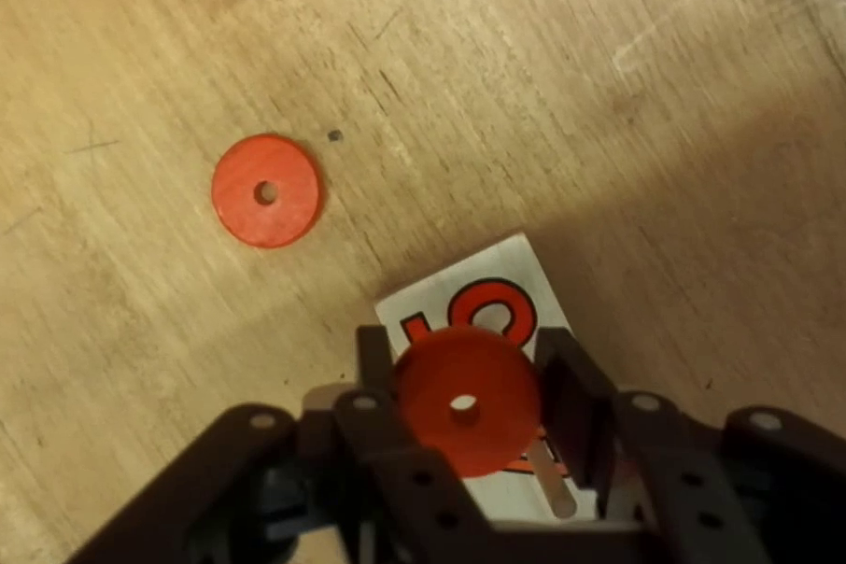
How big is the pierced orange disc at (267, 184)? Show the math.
Physical span ≈ 3.6 cm
Opposite edges: (267, 134), (267, 247)
Apparent span = 247 − 134 = 113 px
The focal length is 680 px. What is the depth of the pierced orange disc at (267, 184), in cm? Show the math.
Depth = focal length × physical span / apparent span = 680 × 3.6 / 113 = 21.7 cm
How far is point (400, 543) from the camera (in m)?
0.085
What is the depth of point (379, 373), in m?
0.140
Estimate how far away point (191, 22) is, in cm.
22.5
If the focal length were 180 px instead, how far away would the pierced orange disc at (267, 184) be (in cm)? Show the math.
Depth = focal length × physical span / apparent span = 180 × 3.6 / 113 = 5.7 cm
